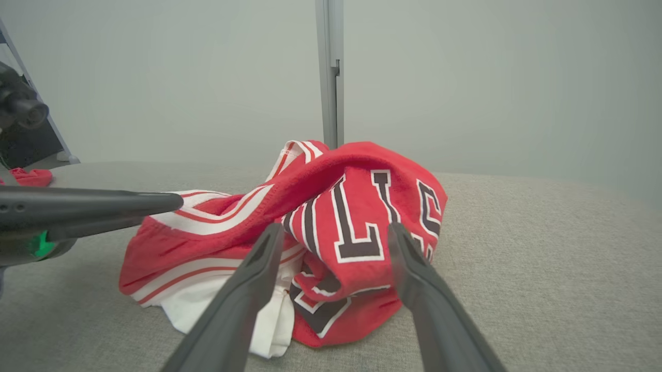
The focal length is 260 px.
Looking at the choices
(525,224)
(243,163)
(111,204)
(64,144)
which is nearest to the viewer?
(111,204)

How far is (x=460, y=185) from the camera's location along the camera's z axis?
34.0 centimetres

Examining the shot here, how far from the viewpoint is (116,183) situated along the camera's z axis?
371 millimetres

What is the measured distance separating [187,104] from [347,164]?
748 millimetres

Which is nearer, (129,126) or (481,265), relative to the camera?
(481,265)

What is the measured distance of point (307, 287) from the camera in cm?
14.8

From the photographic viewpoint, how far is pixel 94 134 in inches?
32.58

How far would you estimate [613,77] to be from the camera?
1.577 feet

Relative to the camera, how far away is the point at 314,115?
0.674m

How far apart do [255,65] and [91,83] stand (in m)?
0.537

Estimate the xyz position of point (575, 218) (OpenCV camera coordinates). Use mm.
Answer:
(264, 12, 268)

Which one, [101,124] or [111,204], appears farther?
[101,124]

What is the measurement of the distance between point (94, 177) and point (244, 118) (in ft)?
1.294

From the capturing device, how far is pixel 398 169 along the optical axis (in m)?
0.156

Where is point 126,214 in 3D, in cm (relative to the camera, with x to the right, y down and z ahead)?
(-11.3, 0.4, 13.8)

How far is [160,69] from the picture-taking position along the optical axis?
67.8 centimetres

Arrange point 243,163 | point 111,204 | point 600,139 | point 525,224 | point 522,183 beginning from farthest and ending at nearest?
point 243,163 > point 600,139 > point 522,183 > point 525,224 > point 111,204

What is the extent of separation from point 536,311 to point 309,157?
0.644 feet

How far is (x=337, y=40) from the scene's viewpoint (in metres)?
0.569

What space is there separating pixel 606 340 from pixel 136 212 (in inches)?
11.63

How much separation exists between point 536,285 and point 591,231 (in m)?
0.128

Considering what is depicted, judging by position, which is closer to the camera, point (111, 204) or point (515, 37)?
point (111, 204)

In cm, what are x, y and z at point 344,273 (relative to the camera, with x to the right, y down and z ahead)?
(0.6, 3.0, 11.7)
